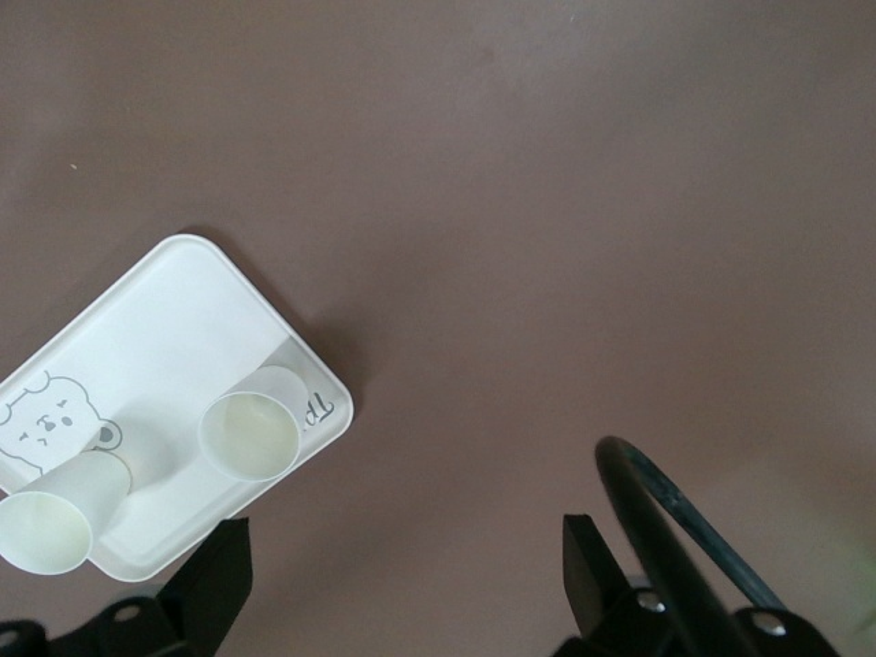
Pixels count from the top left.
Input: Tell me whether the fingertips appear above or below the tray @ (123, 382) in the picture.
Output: below
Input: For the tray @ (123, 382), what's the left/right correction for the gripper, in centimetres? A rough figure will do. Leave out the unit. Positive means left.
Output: 27
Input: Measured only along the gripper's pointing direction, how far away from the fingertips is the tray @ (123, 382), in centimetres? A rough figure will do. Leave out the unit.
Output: 30
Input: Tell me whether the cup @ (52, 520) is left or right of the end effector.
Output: left
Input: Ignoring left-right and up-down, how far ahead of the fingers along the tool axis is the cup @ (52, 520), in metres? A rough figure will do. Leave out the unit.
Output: 0.24
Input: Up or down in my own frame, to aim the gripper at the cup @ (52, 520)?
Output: down
